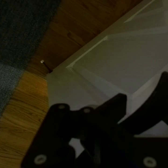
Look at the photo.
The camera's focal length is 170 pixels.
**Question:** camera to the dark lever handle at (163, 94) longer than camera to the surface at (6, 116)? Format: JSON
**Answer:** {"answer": false}

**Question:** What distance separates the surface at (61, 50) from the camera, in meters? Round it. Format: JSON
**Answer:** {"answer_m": 1.02}

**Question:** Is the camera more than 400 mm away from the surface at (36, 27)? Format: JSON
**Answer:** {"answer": true}

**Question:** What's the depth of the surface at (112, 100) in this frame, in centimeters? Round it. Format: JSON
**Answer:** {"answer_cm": 14}

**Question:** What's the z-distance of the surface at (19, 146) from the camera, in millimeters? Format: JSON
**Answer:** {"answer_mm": 1079}

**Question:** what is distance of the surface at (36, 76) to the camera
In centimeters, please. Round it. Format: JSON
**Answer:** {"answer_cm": 102}

